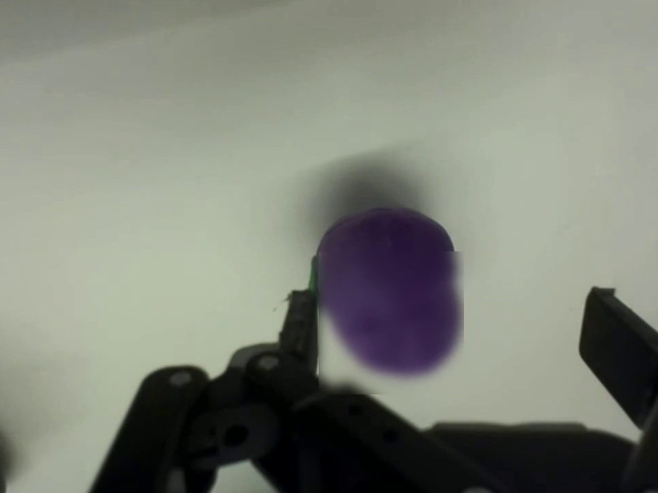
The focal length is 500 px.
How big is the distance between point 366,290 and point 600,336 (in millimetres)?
93

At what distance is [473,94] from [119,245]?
19.2 centimetres

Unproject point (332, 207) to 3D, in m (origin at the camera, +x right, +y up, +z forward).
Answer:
(0.002, 0.020, 0.256)

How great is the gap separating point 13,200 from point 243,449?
20.6 cm

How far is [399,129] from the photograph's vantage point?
23.8cm

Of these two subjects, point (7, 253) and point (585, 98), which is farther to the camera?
point (7, 253)

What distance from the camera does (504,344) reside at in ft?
0.978

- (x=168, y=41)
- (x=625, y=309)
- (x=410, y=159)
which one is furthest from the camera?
(x=410, y=159)

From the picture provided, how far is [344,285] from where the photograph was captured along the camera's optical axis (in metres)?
0.216

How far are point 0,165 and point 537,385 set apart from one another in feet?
1.058

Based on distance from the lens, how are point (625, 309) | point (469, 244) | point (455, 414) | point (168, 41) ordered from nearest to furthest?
point (625, 309) < point (168, 41) < point (469, 244) < point (455, 414)

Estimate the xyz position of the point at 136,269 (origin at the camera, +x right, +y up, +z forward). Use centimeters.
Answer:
(-10.2, -1.2, 27.2)

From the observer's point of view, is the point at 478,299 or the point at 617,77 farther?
the point at 478,299

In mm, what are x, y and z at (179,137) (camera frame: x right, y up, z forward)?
(-70, 51, 241)

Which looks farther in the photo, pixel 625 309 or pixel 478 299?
pixel 478 299

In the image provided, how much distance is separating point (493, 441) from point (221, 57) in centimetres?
19.5

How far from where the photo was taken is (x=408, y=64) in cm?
22.6

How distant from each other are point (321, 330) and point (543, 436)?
20.1 cm

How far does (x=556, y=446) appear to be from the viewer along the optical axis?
3.54 inches

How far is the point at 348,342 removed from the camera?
23.1cm

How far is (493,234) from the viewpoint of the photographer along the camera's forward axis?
264 millimetres

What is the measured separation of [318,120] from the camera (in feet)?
0.776

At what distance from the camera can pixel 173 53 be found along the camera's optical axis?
0.224 meters
